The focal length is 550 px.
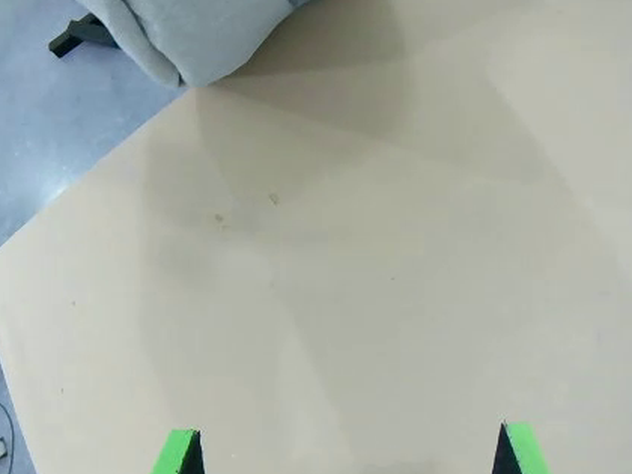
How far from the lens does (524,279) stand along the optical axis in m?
0.416

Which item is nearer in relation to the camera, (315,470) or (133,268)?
(315,470)

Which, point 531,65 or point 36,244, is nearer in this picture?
point 531,65

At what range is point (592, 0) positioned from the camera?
0.477 meters

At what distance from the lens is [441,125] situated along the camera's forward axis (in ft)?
1.579

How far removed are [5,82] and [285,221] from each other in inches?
89.84

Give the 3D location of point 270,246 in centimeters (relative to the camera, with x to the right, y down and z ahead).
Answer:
(-4.1, 0.8, 49.3)

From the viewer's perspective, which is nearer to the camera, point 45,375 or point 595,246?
point 595,246

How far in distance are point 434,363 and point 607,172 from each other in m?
0.221

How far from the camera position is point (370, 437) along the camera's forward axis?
0.410 m

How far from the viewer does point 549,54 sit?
1.548ft

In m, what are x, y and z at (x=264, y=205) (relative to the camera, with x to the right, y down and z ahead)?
(-0.048, -0.030, 0.508)

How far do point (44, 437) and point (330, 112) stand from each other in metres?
0.448

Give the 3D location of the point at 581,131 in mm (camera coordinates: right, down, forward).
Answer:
(237, -94, 440)

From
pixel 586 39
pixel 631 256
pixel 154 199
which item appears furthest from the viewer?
pixel 154 199

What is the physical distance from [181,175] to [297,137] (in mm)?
128

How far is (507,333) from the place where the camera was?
1.335 feet

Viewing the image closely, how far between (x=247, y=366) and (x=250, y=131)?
234 millimetres

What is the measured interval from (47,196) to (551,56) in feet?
5.932

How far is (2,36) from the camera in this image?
2315mm

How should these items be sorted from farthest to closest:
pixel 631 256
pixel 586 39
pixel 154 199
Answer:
pixel 154 199
pixel 586 39
pixel 631 256

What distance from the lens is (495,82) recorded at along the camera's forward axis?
0.480 metres

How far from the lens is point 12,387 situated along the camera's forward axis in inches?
20.86
